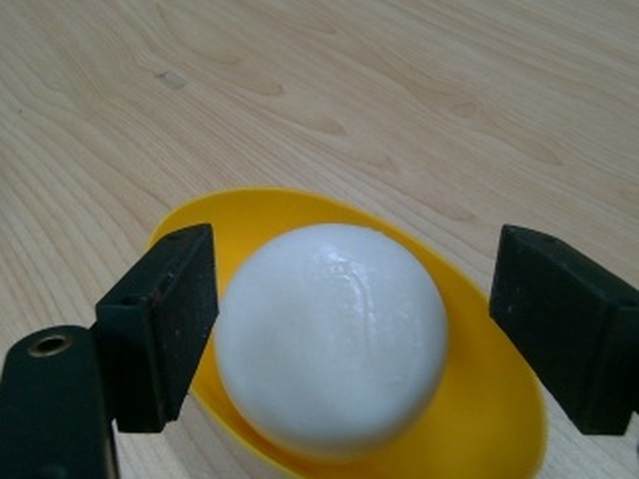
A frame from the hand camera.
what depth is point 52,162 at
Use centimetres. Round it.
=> About 24 cm
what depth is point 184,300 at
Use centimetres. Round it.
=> About 8 cm
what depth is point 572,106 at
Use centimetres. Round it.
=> About 24 cm
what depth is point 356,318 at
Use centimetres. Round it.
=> About 11 cm
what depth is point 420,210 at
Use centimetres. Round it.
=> About 21 cm
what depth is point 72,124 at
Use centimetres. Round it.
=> About 25 cm
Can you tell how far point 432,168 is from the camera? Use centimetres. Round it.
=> About 22 cm
